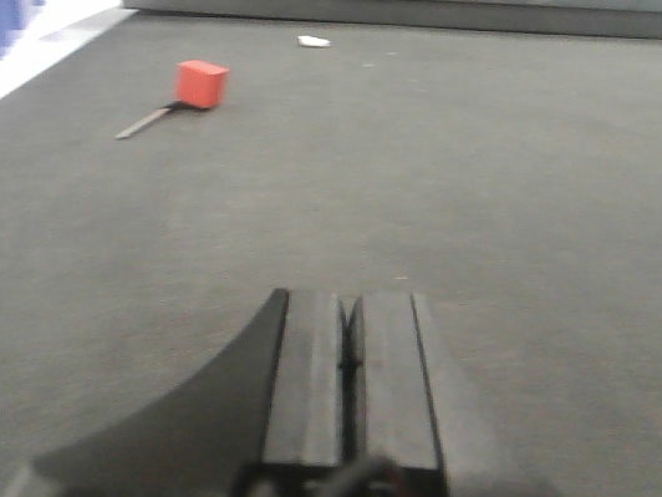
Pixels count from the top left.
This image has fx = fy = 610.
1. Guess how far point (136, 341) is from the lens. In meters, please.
0.305 m.
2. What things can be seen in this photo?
A red block, a knife-like tool with a dark handle, a small white object, a grey surface and a pair of gripper fingers are in view.
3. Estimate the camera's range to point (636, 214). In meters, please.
0.458 m.
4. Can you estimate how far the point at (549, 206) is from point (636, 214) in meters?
0.063 m.
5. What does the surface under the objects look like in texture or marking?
Dull grey with faint blotches
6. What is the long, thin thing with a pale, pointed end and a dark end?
It looks like a small knife or a similar bladed tool.
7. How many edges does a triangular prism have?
A triangular prism has nine edges.
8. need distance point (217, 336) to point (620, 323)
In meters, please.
0.219 m.
